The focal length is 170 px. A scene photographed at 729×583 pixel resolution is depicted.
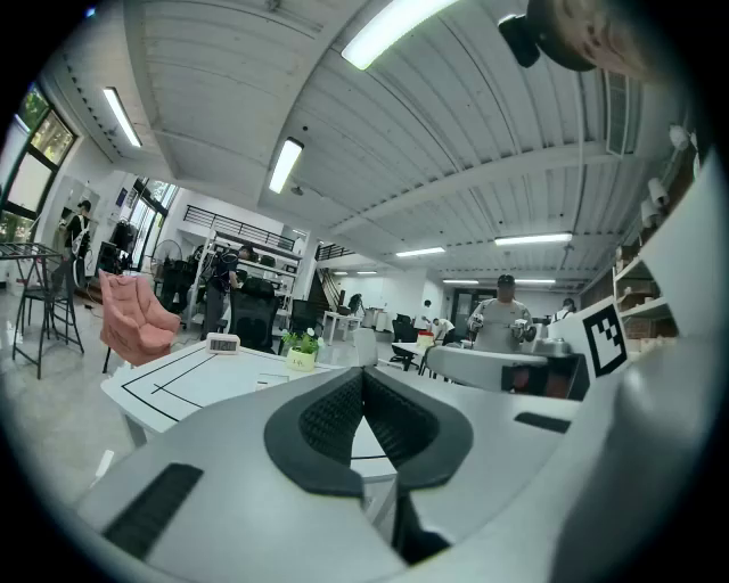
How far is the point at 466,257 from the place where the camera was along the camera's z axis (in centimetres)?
412.3

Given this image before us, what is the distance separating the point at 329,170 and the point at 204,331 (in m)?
3.06

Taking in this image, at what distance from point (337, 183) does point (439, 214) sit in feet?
5.96

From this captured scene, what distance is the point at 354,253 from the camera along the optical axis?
16.732ft

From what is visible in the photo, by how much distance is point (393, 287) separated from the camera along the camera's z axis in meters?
4.92

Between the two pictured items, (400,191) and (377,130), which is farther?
(400,191)

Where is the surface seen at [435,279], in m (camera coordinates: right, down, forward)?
(2.199, -0.239, 4.887)

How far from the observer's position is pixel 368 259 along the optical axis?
500.3 cm

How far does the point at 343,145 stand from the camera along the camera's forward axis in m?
1.73

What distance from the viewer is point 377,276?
5.13 m

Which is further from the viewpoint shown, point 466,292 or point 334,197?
point 466,292

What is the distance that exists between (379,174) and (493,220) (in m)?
2.09

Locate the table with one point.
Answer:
[188,376]

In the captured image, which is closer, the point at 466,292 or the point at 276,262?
the point at 276,262

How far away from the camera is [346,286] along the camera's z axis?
5339 millimetres

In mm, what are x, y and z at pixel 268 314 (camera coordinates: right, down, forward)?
(-983, 288, 1669)

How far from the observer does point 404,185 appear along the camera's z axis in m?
2.26

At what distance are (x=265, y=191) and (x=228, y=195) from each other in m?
0.91
